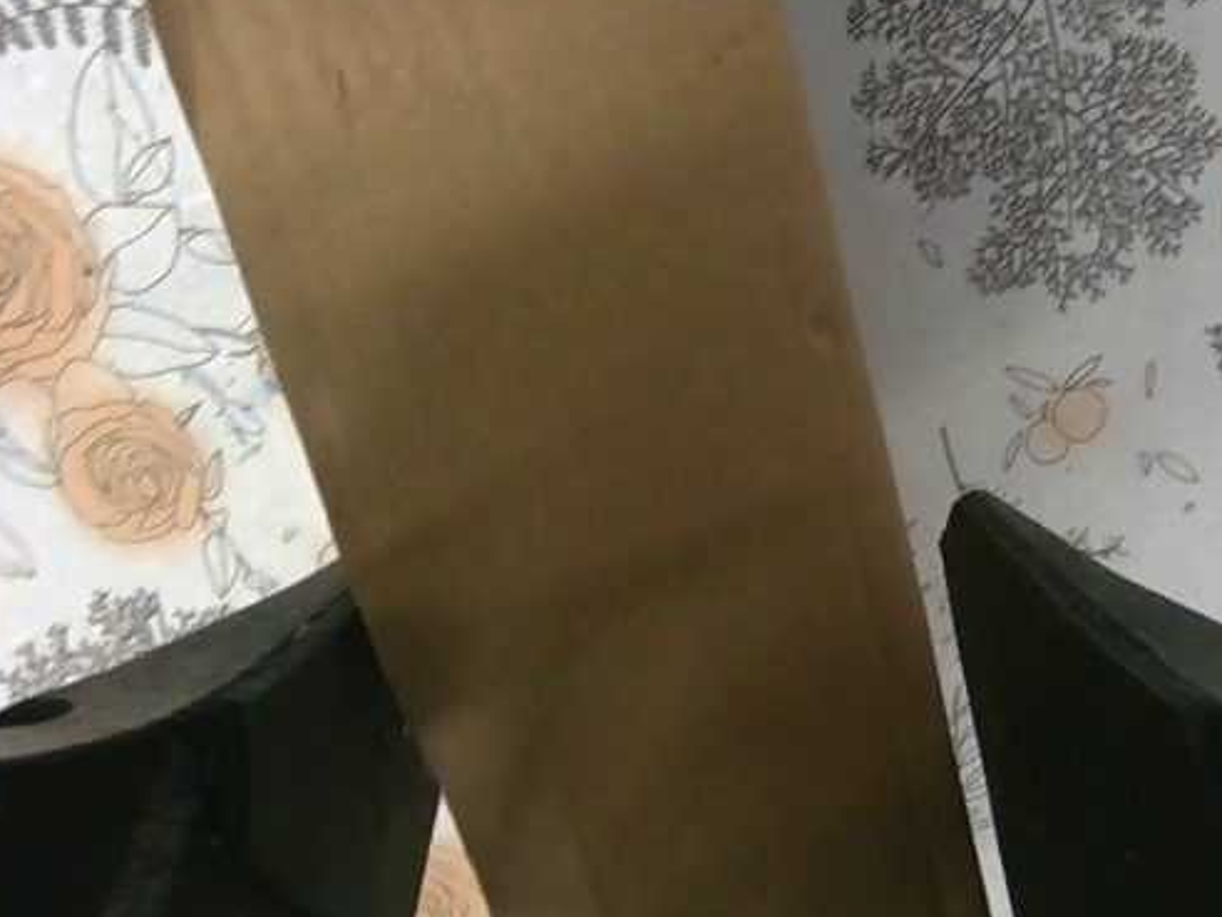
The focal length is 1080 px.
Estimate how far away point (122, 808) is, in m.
0.061
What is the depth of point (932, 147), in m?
0.183
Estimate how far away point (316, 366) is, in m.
0.092
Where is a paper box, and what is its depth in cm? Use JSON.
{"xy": [478, 43], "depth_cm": 8.8}
